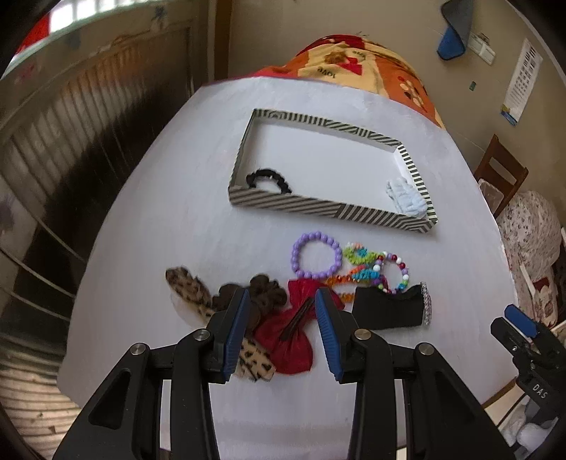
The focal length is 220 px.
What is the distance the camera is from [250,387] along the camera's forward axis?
0.182m

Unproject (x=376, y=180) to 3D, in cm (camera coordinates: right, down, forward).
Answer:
(17.2, -10.3, 36.4)

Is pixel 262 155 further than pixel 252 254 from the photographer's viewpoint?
Yes

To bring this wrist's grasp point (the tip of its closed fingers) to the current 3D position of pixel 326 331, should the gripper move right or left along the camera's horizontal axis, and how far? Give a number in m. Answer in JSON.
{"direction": "right", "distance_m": 0.020}

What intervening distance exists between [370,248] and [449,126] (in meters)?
0.943

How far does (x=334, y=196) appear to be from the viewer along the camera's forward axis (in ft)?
1.066

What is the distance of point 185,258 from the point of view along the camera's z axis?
241 mm

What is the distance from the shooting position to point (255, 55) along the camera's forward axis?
0.622 m

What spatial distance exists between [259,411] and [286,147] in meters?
0.394

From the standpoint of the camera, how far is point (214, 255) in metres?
0.249

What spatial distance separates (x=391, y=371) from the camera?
0.178 ft

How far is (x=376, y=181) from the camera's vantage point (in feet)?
1.188

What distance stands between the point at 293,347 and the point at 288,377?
0.035 metres

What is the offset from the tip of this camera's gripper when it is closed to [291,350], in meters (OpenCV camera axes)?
(0.009, 0.078, 0.066)

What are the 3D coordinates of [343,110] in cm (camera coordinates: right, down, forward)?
(14.2, -30.0, 43.6)

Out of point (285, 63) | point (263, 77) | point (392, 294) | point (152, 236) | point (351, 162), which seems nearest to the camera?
point (392, 294)

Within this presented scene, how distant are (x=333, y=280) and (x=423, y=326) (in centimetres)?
15.2

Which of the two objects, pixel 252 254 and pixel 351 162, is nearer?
pixel 252 254

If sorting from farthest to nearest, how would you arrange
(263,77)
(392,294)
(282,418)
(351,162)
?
(263,77)
(351,162)
(392,294)
(282,418)

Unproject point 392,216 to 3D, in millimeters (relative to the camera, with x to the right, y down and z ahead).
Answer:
(158, -30, 286)

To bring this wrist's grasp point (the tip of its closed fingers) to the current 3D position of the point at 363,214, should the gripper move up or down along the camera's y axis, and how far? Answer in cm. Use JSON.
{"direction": "up", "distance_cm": 6.7}

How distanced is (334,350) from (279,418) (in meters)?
0.174

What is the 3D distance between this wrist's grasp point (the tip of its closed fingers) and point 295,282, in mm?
111

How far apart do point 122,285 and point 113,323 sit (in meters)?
0.050

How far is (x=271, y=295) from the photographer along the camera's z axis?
220mm

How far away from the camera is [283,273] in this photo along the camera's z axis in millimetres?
251
